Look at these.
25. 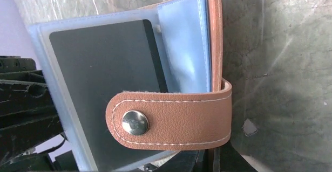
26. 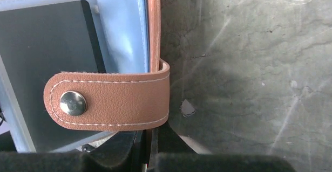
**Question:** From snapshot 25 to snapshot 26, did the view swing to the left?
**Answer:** No

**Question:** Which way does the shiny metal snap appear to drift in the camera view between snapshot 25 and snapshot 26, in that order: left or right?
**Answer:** Left

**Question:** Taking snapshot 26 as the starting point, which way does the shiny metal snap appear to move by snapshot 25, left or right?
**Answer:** Right

